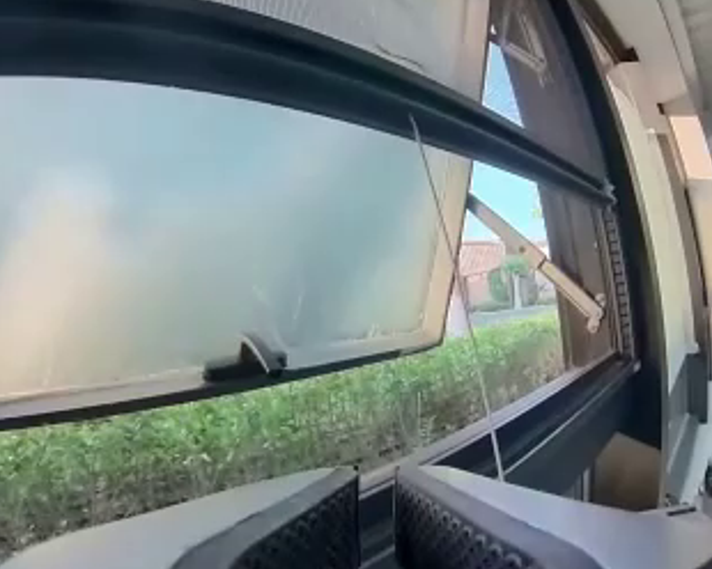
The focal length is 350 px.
How far does the tilted frosted sash located at (182, 244) sit from the spot at pixel (430, 255) (cm)? Number only.

43.3

Which one is closer up, the tilted frosted sash located at (182, 244) or the spot at pixel (70, 239)?

spot at pixel (70, 239)

Quick one: how much further out is the spot at pixel (347, 182) than the spot at pixel (621, 248) (cm)? Number only.

11.9

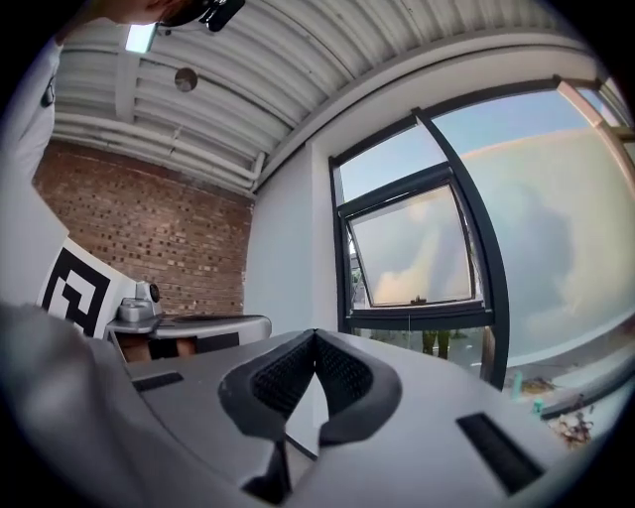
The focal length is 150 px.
How far does the spot at pixel (282, 307) sit from the spot at pixel (300, 190) (cm)? Number only.

93.4

Which one is closer up, the spot at pixel (343, 314) or the spot at pixel (251, 152)?

spot at pixel (343, 314)

Quick one: how much further out is the spot at pixel (316, 148) than the spot at pixel (319, 209) (cm)? Number only.

16.3

